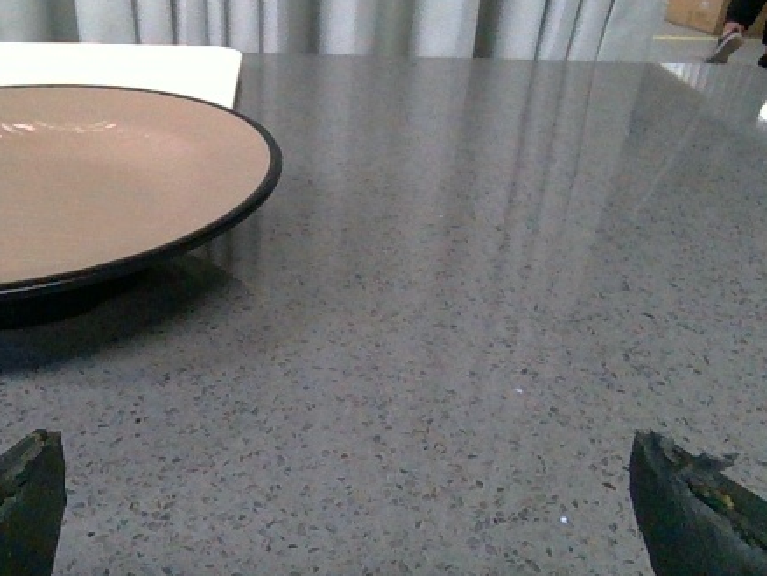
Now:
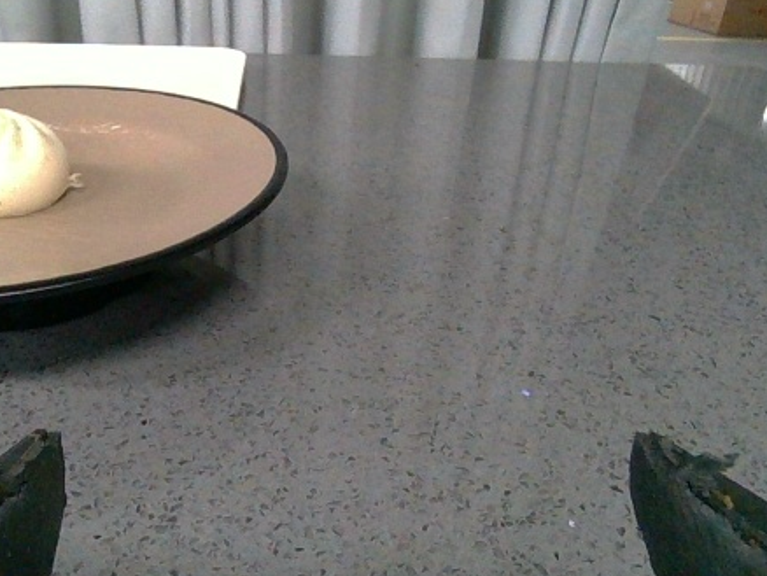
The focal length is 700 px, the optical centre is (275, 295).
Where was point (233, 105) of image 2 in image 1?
[228, 104]
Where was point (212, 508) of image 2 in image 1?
[206, 506]
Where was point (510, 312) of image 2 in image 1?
[504, 310]
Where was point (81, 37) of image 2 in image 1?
[77, 36]
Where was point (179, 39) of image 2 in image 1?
[175, 38]
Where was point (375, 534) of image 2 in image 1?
[368, 531]
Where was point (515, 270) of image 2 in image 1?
[510, 268]
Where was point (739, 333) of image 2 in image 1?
[733, 330]
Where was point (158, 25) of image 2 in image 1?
[154, 24]
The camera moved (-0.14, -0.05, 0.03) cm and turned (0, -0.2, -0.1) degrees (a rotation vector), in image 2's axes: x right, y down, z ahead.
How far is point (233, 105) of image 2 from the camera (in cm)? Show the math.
Match in image 1: (228, 104)
Lens distortion: small
With the camera's turn undone = (228, 104) rotated by (0, 0.2, 0.1) degrees = (231, 104)
Disparity in x = 231 - 233 = -2 px, too small to triangulate
Estimated depth ~ 49.9 cm
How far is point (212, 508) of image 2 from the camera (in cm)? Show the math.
Match in image 1: (206, 506)
Lens distortion: small
With the camera's turn undone = (206, 506) rotated by (0, 0.2, 0.1) degrees = (208, 506)
Disparity in x = 208 - 212 = -4 px, too small to triangulate
Estimated depth ~ 18.7 cm
